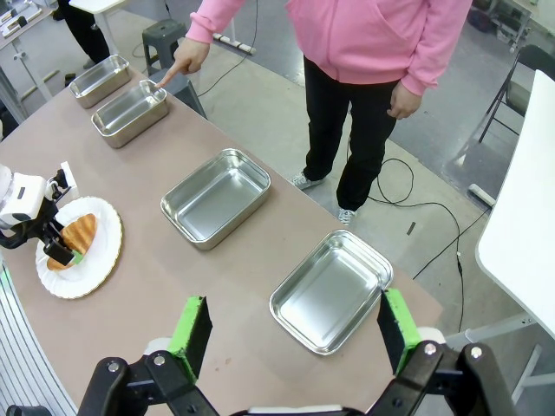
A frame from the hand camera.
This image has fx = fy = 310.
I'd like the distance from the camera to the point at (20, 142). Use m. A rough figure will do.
~0.71 m.
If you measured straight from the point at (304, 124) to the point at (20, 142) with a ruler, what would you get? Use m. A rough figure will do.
~1.55 m.
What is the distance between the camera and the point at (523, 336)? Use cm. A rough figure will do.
~115 cm.
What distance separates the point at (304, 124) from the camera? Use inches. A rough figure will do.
~74 in.
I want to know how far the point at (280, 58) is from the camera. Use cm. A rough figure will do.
~223 cm.
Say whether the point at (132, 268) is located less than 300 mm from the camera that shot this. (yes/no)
No.
